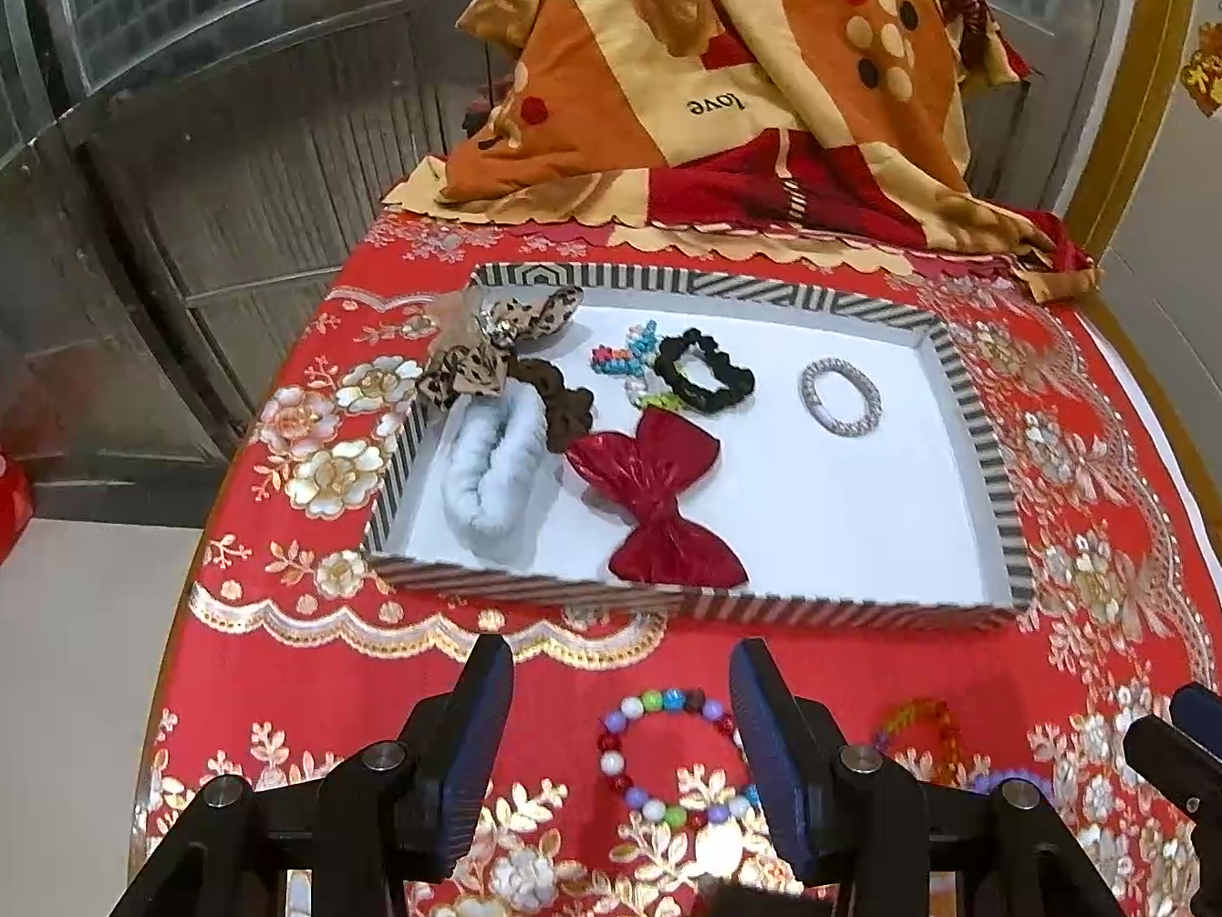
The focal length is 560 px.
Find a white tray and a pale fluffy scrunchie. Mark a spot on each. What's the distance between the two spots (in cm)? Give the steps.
White tray: at (896, 521), depth ≈ 28.9 cm
Pale fluffy scrunchie: at (496, 455), depth ≈ 25.1 cm
Gap across the image ≈ 21.4 cm
Depth gap = 28.9 - 25.1 = 3.8 cm
Straight-line distance = √(gap across the image² + depth gap²) = √(21.4² + 3.8²) = 21.7 cm
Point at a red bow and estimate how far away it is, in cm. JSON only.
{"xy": [643, 472], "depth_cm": 27.5}
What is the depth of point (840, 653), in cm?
25.1
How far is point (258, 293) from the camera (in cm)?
83.0
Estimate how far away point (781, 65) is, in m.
0.401
